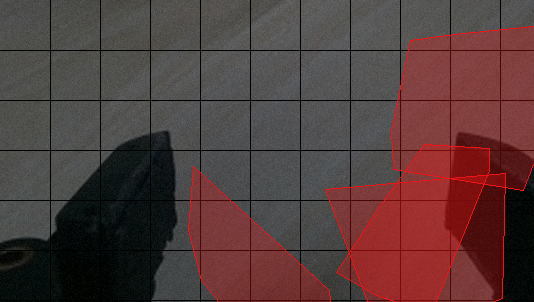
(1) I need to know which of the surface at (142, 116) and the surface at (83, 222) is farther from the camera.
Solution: the surface at (142, 116)
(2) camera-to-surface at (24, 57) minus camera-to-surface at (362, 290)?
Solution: approximately 45 mm
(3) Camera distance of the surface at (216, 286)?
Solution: approximately 148 mm
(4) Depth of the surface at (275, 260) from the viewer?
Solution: approximately 152 mm
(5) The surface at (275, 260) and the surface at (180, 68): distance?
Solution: approximately 88 mm
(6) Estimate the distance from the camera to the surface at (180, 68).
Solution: approximately 189 mm
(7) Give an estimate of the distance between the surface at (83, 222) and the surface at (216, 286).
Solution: approximately 87 mm
